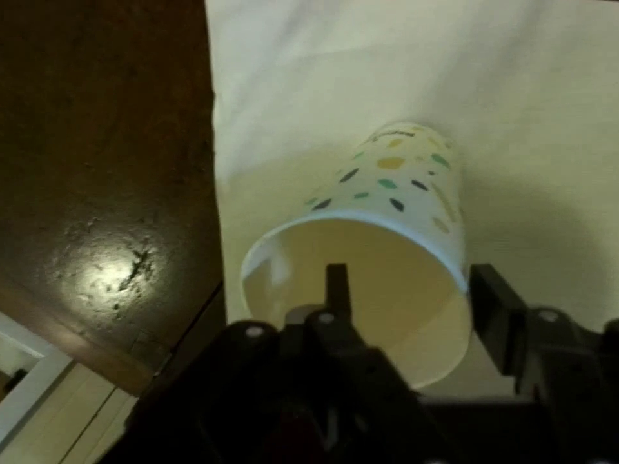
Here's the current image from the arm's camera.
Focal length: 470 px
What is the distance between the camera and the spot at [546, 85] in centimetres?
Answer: 21.3
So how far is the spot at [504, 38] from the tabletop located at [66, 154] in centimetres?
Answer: 27.5
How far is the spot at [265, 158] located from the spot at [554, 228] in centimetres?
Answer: 16.5
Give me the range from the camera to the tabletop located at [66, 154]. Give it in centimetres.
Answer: 32.2
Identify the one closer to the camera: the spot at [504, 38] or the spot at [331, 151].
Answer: spot at [504, 38]
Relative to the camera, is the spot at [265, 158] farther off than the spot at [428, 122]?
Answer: yes
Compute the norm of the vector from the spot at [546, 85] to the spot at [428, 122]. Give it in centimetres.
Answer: 5.5
